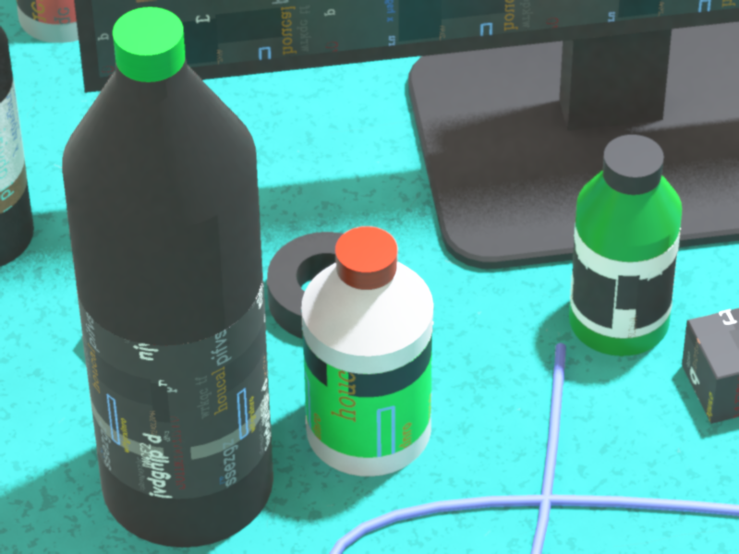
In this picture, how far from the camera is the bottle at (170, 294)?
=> about 1.28 metres
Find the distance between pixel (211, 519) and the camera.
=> about 1.41 metres
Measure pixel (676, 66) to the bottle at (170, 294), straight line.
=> about 0.46 metres
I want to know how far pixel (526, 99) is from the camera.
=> about 1.62 metres
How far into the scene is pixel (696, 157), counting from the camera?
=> about 1.59 metres
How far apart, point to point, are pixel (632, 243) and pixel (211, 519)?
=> about 0.25 metres
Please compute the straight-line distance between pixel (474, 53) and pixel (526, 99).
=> about 0.05 metres
